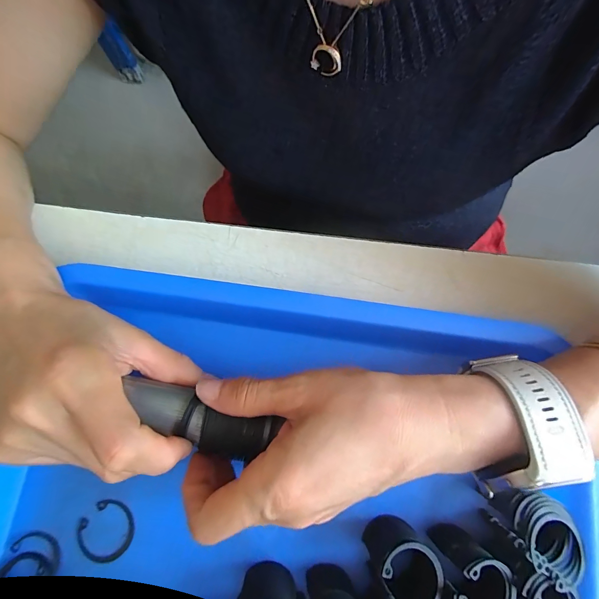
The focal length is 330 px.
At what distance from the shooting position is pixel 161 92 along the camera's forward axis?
1131 millimetres

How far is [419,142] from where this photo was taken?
0.183m

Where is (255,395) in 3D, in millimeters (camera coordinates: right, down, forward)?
(-22, 48, 165)

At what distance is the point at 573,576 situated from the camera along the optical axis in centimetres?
18.0

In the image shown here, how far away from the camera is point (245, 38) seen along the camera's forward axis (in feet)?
0.558

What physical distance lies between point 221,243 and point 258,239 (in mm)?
30

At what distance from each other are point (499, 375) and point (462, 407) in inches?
1.15

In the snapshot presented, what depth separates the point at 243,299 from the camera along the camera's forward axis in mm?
225

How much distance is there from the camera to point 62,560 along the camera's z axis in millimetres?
210

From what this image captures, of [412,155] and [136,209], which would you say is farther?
[136,209]

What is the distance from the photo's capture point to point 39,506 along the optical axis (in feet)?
0.714

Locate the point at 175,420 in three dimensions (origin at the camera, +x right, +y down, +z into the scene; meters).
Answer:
(-0.066, 0.065, 0.176)

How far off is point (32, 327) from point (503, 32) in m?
0.250

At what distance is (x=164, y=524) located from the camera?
22.1cm

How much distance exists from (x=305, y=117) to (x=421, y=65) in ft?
0.220

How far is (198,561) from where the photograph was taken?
0.704 feet

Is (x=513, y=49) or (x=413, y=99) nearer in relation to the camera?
(x=513, y=49)

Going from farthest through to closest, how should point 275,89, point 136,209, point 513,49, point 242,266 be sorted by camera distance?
point 136,209
point 242,266
point 275,89
point 513,49

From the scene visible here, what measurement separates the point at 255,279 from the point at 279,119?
0.111m

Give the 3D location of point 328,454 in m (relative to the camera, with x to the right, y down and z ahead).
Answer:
(0.012, 0.067, 0.143)

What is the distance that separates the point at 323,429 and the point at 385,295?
0.421ft

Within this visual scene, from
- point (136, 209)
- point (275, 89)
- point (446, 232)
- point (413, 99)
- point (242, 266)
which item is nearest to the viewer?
point (413, 99)

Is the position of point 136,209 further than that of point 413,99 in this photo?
Yes
